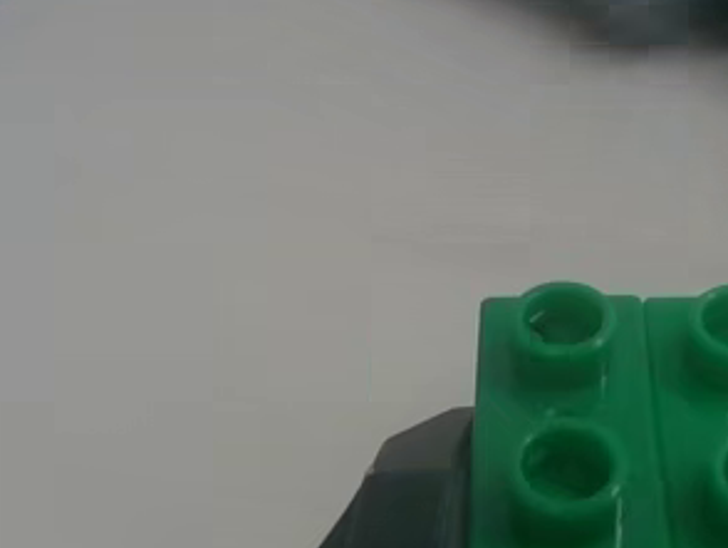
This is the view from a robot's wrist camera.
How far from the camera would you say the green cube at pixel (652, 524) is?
3 inches
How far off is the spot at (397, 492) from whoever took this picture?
3 inches
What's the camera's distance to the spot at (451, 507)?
3 inches
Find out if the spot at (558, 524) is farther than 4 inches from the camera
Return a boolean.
false
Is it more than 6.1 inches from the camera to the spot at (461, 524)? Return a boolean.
false
